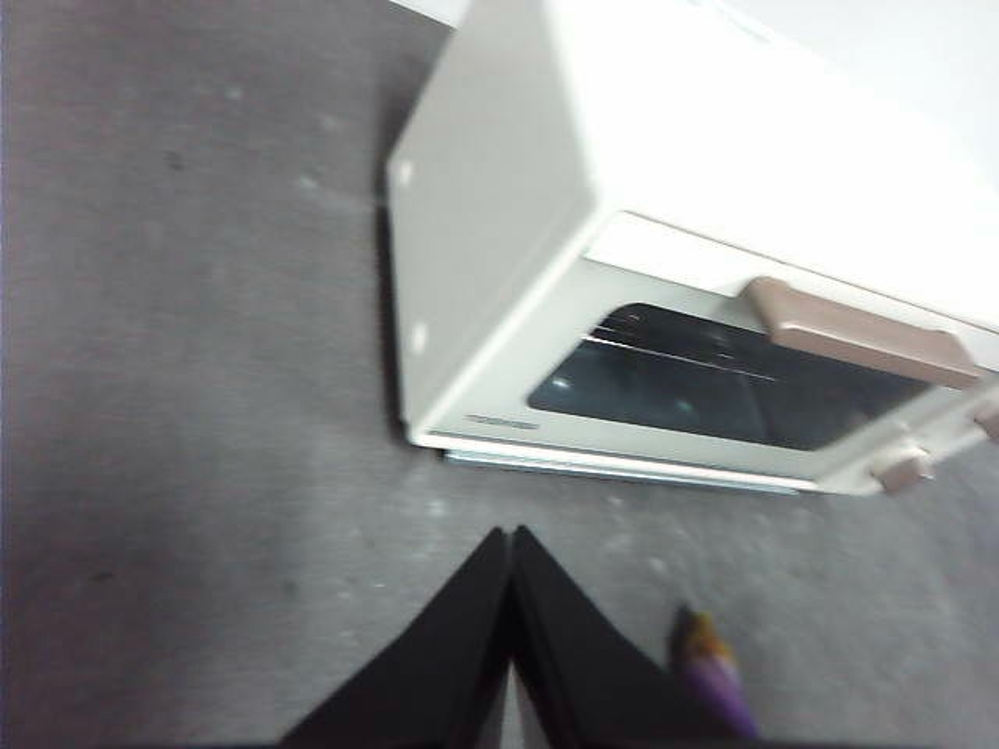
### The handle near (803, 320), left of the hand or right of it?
Right.

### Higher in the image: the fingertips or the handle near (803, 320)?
The handle near (803, 320).

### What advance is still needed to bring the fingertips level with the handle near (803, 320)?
0.158 m.

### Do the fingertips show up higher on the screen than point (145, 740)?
Yes.

